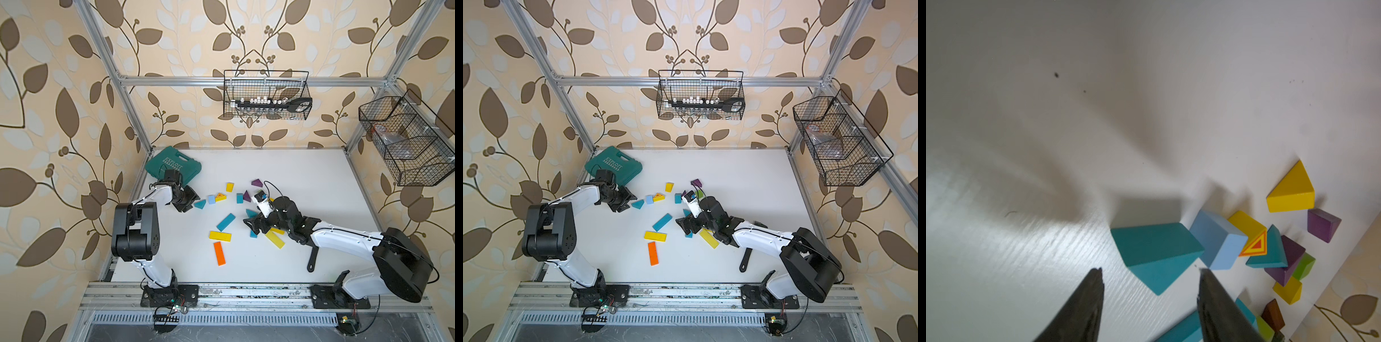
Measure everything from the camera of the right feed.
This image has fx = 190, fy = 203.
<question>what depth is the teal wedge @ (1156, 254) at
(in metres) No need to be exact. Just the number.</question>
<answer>0.11</answer>
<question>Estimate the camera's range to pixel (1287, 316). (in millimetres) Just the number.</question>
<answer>484</answer>
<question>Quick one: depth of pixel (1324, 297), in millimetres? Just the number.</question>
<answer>651</answer>
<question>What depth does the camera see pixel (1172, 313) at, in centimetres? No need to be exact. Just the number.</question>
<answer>19</answer>
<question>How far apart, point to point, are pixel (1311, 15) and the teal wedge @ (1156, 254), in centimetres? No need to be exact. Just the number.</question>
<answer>19</answer>
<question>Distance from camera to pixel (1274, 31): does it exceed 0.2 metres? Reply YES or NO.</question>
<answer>NO</answer>
